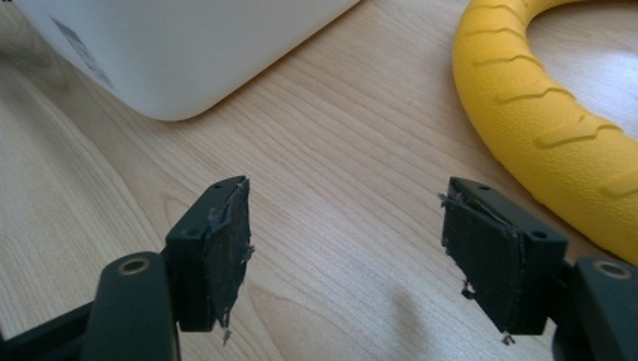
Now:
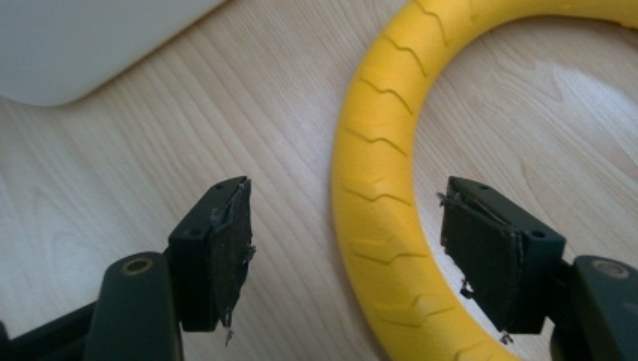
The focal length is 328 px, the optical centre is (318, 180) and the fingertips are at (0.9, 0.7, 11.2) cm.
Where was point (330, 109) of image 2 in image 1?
[433, 87]
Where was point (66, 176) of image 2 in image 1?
[196, 179]
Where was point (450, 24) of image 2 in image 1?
out of view
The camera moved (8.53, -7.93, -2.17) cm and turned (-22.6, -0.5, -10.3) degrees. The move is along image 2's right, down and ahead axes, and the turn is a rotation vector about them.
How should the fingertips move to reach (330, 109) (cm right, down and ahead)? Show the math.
Match in image 1: (433, 87)
Lens distortion: small
Without the rotation = (433, 87) rotated by (22.6, 0.5, 10.3) degrees = (492, -50)
Disparity in x = 492 - 330 = 162 px
Pixels from centre = 492 - 318 = 174 px
Depth = (focal length * move right - pixels from centre * move ahead) / disparity = (328 * 8.53 - 174 * (-2.17)) / 162 = (2797.84 - (-377.58)) / 162 = 3175.42 / 162 = 19.6 cm
Right of the camera = (x - centre x) * depth / focal length = (330 - 318) * 19.6 / 328 = 0.7 cm
Down from the camera = (y - centre y) * depth / focal length = (109 - 180) * 19.6 / 328 = -4.2 cm
Offset = (right, down, depth) - fingertips = (0.7, -4.2, 19.6) - (0.9, 0.7, 11.2) = (-0.2, -4.9, 8.4) cm
Is that point where the fingertips would close? no
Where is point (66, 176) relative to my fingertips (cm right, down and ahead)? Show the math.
Match in image 1: (196, 179)
Lens distortion: small
Without the rotation = (196, 179) rotated by (22.6, 0.5, 10.3) degrees = (202, 18)
Disparity in y = 18 - 176 = -158 px
Pixels from centre = 18 - 180 = -162 px
Depth = (focal length * move down - pixels from centre * move ahead) / disparity = (328 * (-7.93) - (-162) * (-2.17)) / (-158) = (-2601.04 - 351.54) / (-158) = -2952.58 / (-158) = 18.7 cm
Right of the camera = (x - centre x) * depth / focal length = (66 - 318) * 18.7 / 328 = -14.4 cm
Down from the camera = (y - centre y) * depth / focal length = (176 - 180) * 18.7 / 328 = -0.2 cm
Offset = (right, down, depth) - fingertips = (-14.4, -0.2, 18.7) - (0.9, 0.7, 11.2) = (-15.3, -0.9, 7.5) cm
Is that point where the fingertips would close? no
